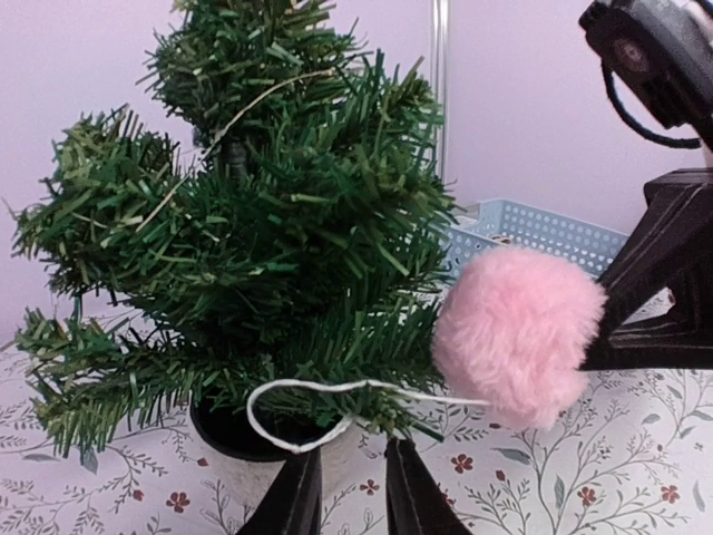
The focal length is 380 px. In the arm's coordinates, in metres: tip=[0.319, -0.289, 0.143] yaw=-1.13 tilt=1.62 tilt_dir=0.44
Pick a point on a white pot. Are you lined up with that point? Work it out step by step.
White pot: at (246, 479)
Where the gripper would land, going straight down: below the picture
Gap right in the picture: about -0.058 m
Gap up in the picture: about 0.052 m
Picture right, in the arm's axes = (cos(yaw), sin(yaw)) = (cos(-1.13), sin(-1.13)) = (0.427, -0.904)
Picture up, in the arm's axes = (-sin(yaw), cos(yaw)) = (0.904, 0.427)
Move = gap right * picture right + gap up * picture up = -0.058 * (0.427, -0.904) + 0.052 * (0.904, 0.427) = (0.022, 0.075) m
Goal = tip + move = (0.319, -0.289) + (0.022, 0.075) = (0.341, -0.214) m
Distance to move = sqrt(0.022^2 + 0.075^2) = 0.078 m
Lined up (within 0.02 m)? 0.078 >= 0.02, so no
